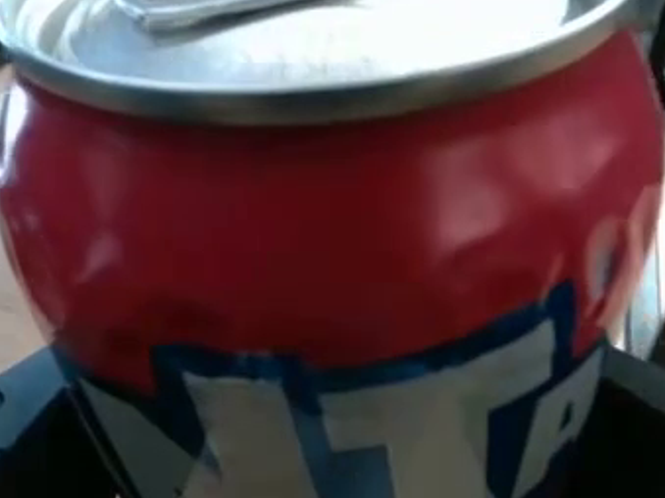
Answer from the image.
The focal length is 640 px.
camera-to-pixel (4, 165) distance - 60 mm
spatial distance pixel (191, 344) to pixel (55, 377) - 29 mm
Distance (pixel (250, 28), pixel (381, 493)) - 48 mm
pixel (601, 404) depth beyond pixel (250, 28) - 22 mm
